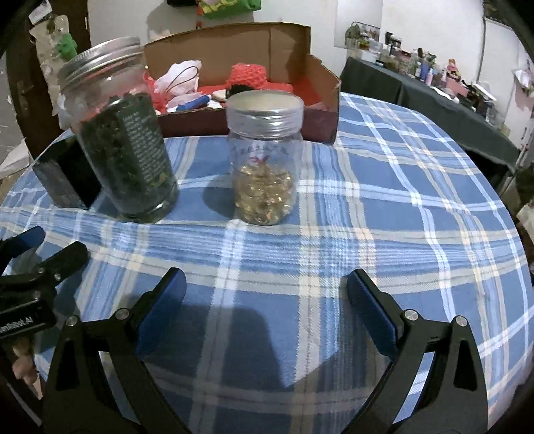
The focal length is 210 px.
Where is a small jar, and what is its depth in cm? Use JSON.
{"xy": [264, 119], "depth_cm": 8.6}
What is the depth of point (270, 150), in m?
0.10
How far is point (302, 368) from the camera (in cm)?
7.8
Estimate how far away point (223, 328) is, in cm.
9.3
